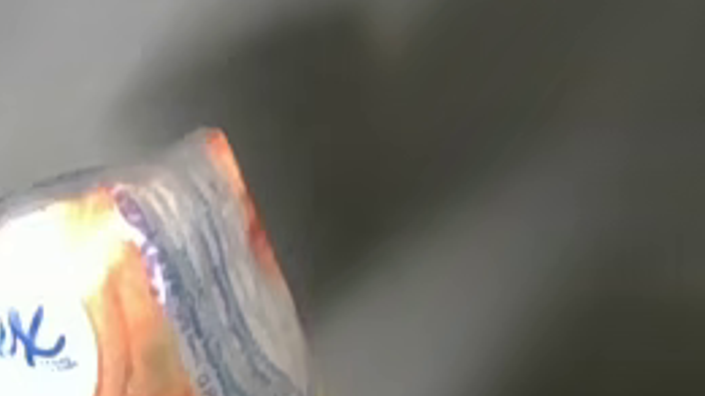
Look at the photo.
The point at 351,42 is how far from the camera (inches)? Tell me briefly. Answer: Maybe 8 inches.
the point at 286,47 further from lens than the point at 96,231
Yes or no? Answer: Yes
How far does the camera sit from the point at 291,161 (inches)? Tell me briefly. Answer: It's roughly 8 inches from the lens.
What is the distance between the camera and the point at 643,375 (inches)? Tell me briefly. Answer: It's about 9 inches away.
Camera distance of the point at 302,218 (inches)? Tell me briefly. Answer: Maybe 8 inches.
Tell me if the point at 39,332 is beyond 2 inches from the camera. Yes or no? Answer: Yes
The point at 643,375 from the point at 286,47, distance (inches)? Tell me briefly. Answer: Just about 5 inches.
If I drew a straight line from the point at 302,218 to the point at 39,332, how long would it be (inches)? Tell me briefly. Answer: Around 5 inches, point to point.
